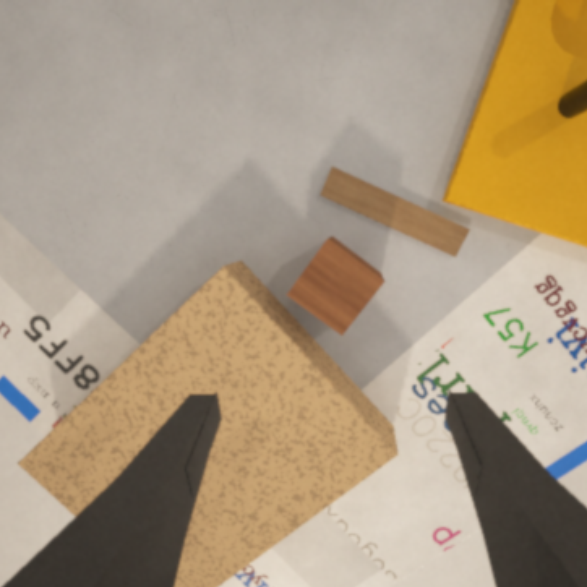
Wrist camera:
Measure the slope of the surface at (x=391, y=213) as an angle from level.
Approximately 0 deg
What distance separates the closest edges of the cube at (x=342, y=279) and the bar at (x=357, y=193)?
Approximately 1.8 cm
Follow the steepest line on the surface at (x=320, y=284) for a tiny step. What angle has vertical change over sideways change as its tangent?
Approximately 0 deg
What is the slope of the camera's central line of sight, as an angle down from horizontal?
Approximately 76 deg
